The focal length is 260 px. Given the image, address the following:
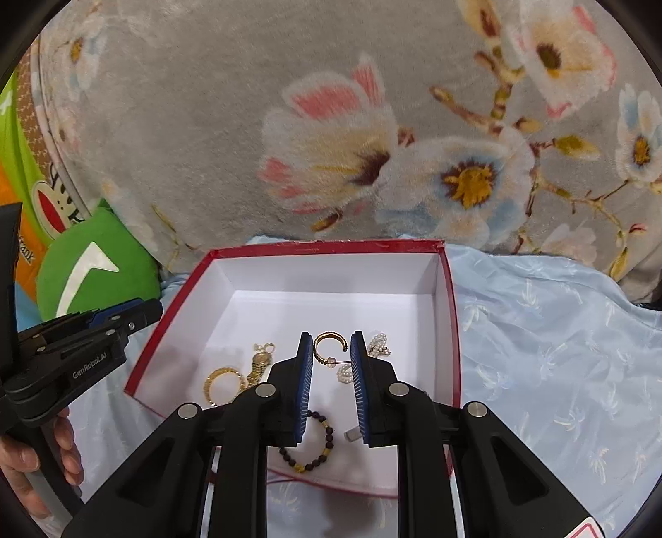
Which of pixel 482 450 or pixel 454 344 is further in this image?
pixel 454 344

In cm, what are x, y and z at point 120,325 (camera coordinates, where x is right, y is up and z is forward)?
(-13.4, -3.0, 11.9)

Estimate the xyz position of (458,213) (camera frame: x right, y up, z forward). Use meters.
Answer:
(0.161, 0.083, 0.293)

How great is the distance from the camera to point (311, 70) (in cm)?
19.1

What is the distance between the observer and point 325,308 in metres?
0.35

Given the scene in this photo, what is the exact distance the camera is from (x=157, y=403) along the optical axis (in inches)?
9.42

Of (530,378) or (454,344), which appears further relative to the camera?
(530,378)

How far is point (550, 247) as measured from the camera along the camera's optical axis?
292 mm

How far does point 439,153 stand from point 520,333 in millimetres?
231

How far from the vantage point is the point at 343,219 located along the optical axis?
1.129 ft

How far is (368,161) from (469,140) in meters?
0.12

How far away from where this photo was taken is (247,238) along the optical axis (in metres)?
0.41

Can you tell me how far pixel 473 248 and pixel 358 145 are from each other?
0.21 meters

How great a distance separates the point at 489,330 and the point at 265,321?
0.976 feet

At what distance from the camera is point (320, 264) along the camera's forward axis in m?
0.33

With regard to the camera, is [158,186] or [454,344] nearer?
[454,344]

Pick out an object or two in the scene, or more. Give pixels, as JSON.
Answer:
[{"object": "gold hoop earring", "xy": [329, 347]}, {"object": "pale blue bedspread", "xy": [558, 352]}, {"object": "dark bead bracelet", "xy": [314, 443]}]

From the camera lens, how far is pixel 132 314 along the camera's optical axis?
0.14m
